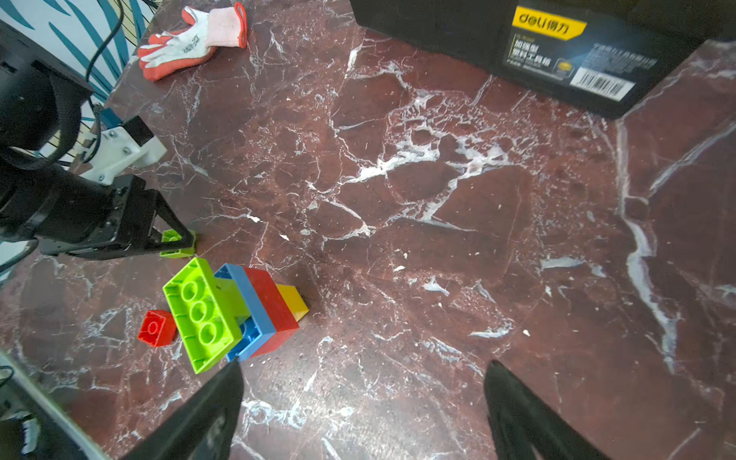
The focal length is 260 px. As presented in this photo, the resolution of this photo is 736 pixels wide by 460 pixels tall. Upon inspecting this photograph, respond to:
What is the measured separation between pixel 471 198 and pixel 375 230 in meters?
0.11

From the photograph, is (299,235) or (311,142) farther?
(311,142)

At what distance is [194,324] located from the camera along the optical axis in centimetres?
17.8

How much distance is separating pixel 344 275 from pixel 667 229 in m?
0.29

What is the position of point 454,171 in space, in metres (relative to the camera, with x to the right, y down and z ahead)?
(0.101, -0.056, 0.283)

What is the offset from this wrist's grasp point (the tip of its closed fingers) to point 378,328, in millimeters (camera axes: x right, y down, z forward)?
(16, 47, 168)

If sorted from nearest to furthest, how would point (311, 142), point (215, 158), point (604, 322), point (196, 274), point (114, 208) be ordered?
point (196, 274) → point (604, 322) → point (114, 208) → point (311, 142) → point (215, 158)

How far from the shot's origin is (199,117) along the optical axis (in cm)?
40.8

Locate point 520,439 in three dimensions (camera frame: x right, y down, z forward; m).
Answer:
(0.048, 0.060, 0.078)

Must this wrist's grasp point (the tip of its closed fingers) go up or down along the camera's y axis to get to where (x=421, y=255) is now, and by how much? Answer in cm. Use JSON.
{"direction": "up", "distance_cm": 2.2}

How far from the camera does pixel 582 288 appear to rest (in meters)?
0.23

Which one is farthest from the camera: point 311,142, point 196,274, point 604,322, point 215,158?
point 215,158

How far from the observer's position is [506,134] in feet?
0.91

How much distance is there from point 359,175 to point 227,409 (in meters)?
0.26

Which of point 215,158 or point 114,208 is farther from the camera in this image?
point 215,158

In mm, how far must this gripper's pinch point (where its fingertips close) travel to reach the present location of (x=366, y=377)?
182

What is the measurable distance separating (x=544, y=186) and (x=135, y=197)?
40.2 centimetres

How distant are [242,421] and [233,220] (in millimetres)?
216

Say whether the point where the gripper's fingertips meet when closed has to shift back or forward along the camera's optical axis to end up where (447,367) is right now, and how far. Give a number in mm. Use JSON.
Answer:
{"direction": "forward", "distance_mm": 144}

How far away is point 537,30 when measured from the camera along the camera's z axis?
8.78 inches

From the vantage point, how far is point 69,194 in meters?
0.22

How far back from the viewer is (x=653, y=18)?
0.17 m

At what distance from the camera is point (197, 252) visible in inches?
13.55

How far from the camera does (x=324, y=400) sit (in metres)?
0.26

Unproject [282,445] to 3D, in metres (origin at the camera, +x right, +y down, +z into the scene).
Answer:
(-0.079, 0.205, 0.259)

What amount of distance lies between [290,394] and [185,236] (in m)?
0.22

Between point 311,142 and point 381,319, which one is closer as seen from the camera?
point 381,319
